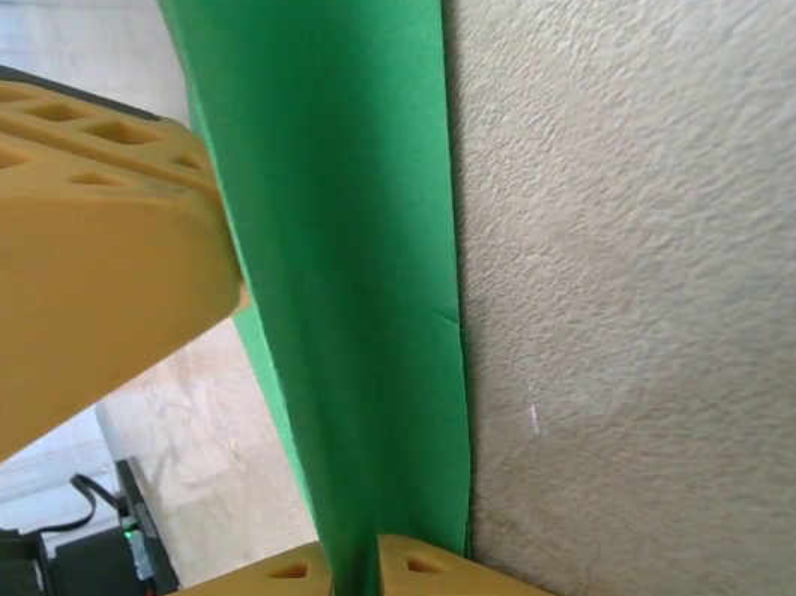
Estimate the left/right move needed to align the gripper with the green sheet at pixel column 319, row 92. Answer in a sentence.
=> The TCP must translate sideways to align with the green sheet, by 6 millimetres to the left.
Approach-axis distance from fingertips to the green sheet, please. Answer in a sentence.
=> The forward offset of the green sheet from the gripper's fingertips along the gripper's pointing direction is 11 millimetres.
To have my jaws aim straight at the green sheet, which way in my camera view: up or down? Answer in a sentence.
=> In image space, the end effector points at the green sheet after moving up.
